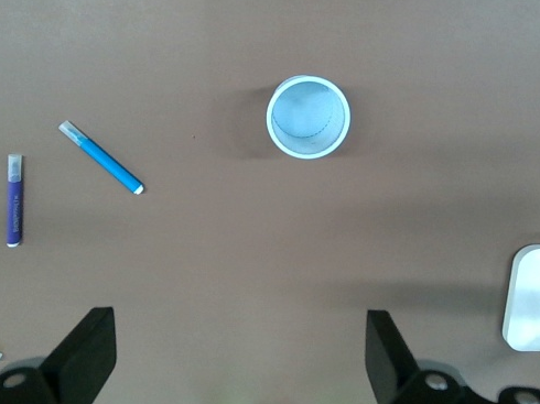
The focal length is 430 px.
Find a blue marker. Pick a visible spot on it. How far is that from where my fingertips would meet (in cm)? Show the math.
Where the fingertips would meet: at (245, 320), depth ≈ 16.4 cm
Blue marker: at (68, 130), depth ≈ 55.4 cm
Forward = object depth - fingertip depth = 55.4 - 16.4 = 39.0 cm
Right of the fingertips ≈ -25.7 cm
Down from the fingertips ≈ -10.6 cm
Total distance = √(forward² + right² + down²) = √(39.0² + (-25.7)² + (-10.6)²) = 47.9 cm
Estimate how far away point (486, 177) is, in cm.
58.0
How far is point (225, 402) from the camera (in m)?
0.671
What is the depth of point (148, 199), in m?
0.584
